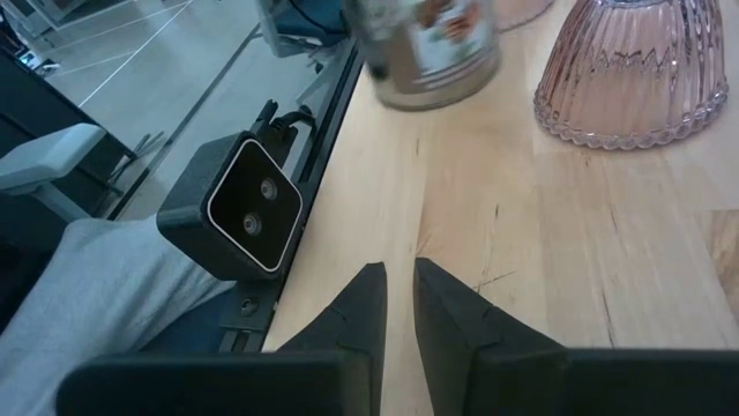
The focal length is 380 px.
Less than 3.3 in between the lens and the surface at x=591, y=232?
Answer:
no
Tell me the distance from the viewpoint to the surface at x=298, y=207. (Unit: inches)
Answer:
About 6.8 in.
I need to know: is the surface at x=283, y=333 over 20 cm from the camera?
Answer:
no
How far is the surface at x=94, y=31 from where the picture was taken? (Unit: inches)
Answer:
Estimated at 167.5 in.
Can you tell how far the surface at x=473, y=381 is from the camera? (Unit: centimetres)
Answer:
Around 6.2 cm.
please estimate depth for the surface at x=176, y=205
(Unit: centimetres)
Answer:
Somewhere near 13.2 cm.
